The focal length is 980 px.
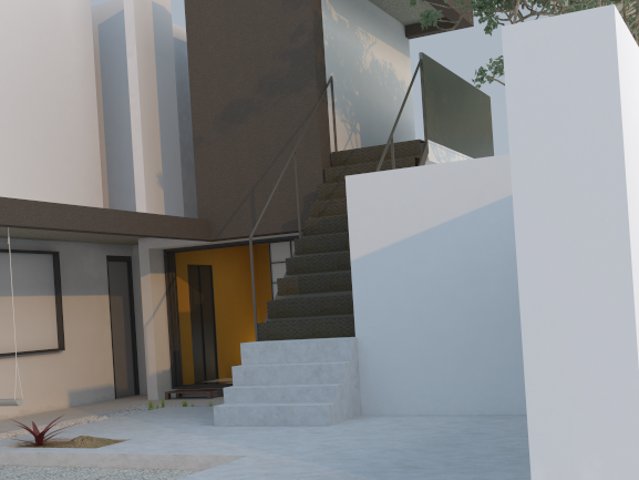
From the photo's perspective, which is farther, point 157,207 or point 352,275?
point 157,207

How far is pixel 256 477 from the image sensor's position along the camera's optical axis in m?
5.94

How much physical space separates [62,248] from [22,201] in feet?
11.8

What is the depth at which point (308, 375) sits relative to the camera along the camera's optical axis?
897cm

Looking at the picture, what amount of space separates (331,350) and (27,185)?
203 inches

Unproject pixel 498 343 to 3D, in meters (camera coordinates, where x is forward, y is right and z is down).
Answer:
(8.64, 1.55, 0.90)

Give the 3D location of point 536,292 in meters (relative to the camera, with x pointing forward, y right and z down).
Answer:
(4.53, 0.98, 0.24)

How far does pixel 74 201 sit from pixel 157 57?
2390 millimetres

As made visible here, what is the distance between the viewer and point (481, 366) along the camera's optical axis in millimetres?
8699

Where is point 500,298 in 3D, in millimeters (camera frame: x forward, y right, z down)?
(8658, 1558, 515)

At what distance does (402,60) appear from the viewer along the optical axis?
14.9m

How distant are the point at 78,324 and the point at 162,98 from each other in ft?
11.2

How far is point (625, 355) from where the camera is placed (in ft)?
14.3

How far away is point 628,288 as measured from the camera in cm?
437

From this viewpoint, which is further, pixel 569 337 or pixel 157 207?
pixel 157 207

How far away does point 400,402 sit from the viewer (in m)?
8.98

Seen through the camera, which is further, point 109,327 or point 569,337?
point 109,327

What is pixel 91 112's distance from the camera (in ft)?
44.4

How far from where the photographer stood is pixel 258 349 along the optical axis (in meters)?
9.41

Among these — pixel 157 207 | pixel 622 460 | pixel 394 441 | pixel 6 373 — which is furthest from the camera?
pixel 157 207

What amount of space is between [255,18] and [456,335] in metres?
5.30

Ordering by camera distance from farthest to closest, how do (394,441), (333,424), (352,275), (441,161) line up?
(441,161) → (352,275) → (333,424) → (394,441)

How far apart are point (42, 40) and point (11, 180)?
80.6 inches
